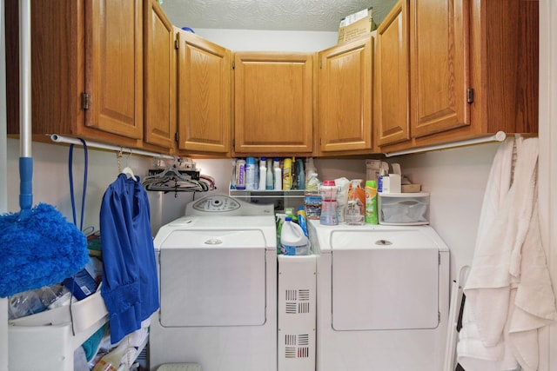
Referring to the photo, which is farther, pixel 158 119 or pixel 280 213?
pixel 280 213

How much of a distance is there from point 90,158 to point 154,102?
0.44m

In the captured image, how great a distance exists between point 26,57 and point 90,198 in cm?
86

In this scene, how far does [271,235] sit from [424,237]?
0.92m

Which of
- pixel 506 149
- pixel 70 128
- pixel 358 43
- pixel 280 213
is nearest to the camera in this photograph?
pixel 70 128

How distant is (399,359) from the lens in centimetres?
153

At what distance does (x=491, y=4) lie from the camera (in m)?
0.96

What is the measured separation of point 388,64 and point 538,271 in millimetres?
1277

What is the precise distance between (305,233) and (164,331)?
1020 mm

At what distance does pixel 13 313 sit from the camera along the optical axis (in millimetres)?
840

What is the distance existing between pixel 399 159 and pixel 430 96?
1167mm

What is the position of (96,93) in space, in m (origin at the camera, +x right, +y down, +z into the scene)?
(-0.64, -0.32, 0.95)

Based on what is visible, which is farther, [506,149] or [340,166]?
[340,166]

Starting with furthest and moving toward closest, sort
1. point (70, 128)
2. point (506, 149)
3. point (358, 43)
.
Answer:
1. point (358, 43)
2. point (506, 149)
3. point (70, 128)

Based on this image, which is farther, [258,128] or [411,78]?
[258,128]

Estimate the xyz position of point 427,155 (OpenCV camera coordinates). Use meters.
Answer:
(1.01, -0.20, 1.83)

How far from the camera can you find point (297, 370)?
1572 mm

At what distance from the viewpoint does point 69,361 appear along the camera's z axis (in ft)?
2.72

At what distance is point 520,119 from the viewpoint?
988 mm

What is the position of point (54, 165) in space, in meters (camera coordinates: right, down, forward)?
(-0.97, -0.09, 1.17)

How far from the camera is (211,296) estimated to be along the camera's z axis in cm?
154

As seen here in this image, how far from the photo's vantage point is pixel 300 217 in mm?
1991

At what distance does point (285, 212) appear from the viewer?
2303 millimetres
